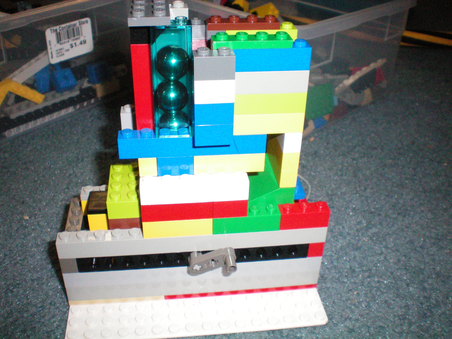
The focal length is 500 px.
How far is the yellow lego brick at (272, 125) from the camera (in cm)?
21.8
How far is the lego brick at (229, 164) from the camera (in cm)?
22.6
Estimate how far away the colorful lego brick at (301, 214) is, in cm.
23.9
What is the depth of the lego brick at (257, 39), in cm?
19.7
